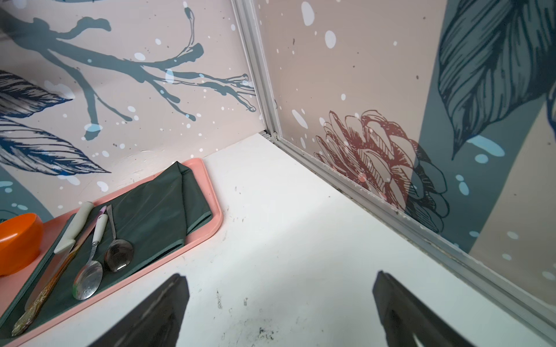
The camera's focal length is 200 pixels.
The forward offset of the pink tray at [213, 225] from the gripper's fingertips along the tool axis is 18.2 centimeters.
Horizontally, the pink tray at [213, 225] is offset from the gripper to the left.
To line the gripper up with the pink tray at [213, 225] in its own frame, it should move 10.9 centimeters left and 12.7 centimeters down.
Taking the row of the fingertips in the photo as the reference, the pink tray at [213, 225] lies above it.
